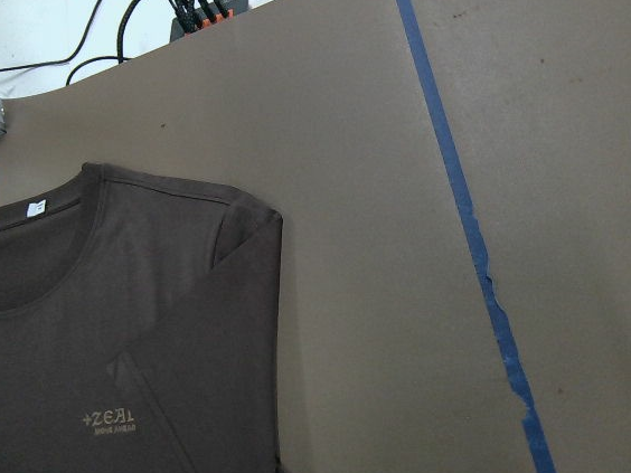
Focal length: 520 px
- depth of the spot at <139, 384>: 38.0 centimetres
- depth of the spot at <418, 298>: 33.9 centimetres
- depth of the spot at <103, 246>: 42.2 centimetres
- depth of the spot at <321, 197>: 37.7 centimetres
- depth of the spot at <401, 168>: 36.5 centimetres
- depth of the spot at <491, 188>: 34.3 centimetres
